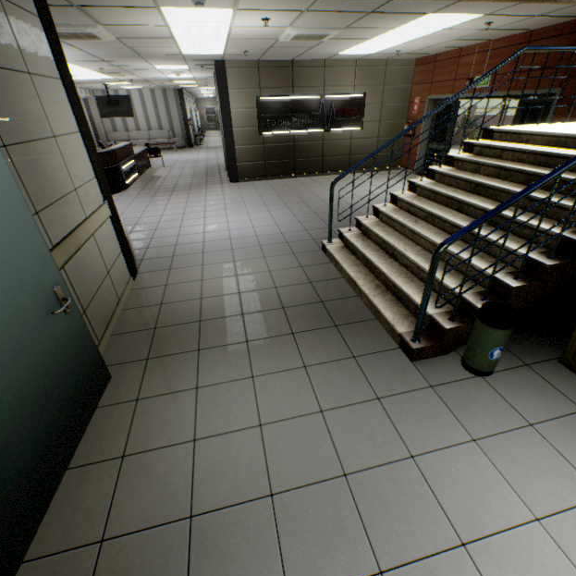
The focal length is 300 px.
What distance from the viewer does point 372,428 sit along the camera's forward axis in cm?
227

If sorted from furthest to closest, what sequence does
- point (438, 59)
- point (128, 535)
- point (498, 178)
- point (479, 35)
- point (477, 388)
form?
point (438, 59)
point (479, 35)
point (498, 178)
point (477, 388)
point (128, 535)

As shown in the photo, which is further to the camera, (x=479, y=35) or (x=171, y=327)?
(x=479, y=35)

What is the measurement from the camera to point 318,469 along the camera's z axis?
2.03 m

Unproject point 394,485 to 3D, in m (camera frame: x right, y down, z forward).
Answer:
(0.69, 1.28, 1.93)

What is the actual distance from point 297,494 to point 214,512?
1.70 ft

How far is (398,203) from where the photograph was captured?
466 cm

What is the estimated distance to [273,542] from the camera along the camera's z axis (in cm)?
170

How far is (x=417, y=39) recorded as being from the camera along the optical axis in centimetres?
635

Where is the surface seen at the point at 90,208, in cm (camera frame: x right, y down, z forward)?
(-221, -89, 332)

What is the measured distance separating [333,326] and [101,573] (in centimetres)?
254

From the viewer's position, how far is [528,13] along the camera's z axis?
470 centimetres

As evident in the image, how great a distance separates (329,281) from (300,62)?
311 inches

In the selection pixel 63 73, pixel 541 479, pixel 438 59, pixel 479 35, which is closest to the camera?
pixel 541 479

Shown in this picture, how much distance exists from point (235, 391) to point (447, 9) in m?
6.05

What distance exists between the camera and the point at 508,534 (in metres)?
1.69

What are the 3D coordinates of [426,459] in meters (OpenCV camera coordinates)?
(0.97, 1.19, 2.06)

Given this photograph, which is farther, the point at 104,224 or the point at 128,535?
the point at 104,224

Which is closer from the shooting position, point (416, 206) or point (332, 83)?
point (416, 206)

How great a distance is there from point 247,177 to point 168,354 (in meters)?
8.16

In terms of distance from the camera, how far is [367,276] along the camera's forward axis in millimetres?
3894

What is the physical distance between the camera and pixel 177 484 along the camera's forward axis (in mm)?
1987

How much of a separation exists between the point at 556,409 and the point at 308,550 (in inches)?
86.4
